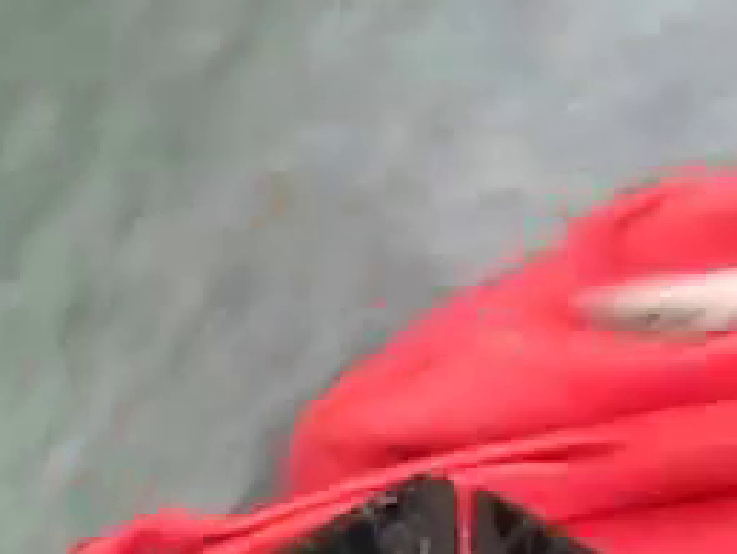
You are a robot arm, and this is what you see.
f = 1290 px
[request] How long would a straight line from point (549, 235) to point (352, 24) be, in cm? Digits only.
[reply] 4.3
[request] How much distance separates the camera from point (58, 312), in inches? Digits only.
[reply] 7.8
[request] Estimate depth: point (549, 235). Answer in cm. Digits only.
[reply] 19.7
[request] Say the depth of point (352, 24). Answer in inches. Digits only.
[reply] 7.5
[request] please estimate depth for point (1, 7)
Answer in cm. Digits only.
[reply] 18.9
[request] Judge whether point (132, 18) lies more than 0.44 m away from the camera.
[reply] nope
